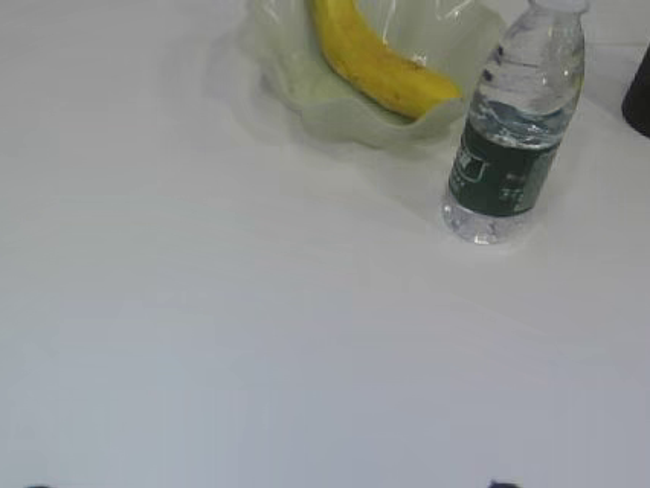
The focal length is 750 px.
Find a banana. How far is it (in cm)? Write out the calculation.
Pixel: (405, 87)
Opposite edges: (354, 85), (387, 45)
Span in the image = √((387 − 354)² + (85 − 45)²) = 52 px
Actual span ≈ 4.0 cm
Depth = focal length × actual span / span in the image = 750 × 4.0 / 52 = 57.7 cm
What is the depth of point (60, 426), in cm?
41.8
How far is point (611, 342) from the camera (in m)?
0.464
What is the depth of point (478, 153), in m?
0.467
